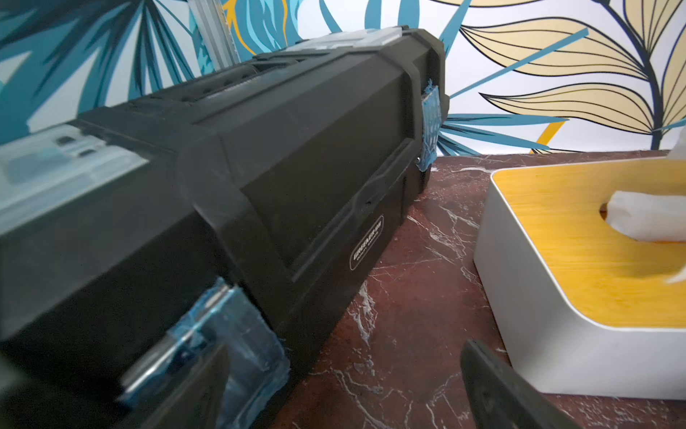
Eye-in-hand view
Which is the closer of the two, the point at x=524, y=36 or the point at x=345, y=305?
the point at x=345, y=305
how far away is the point at x=450, y=288 from the point at x=325, y=17
39 cm
How far is the point at x=626, y=354 from where the picture was taken?
12 cm
